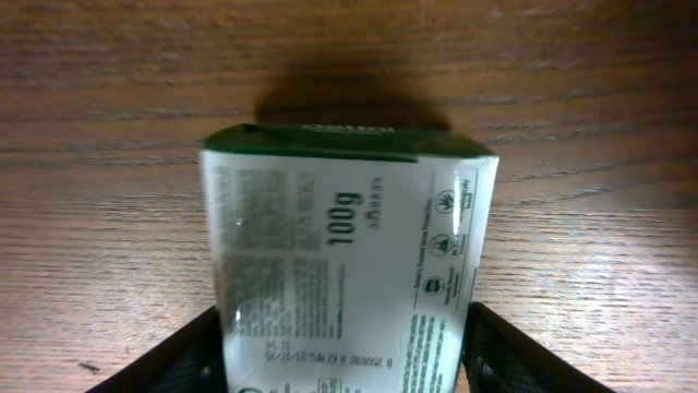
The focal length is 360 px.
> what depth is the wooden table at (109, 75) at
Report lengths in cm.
8.8cm
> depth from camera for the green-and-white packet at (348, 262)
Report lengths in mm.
69mm
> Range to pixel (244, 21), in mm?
83mm
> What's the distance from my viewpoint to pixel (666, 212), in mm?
94mm
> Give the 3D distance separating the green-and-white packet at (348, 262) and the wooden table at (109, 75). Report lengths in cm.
7.6cm
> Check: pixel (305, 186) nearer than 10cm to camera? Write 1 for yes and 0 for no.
1
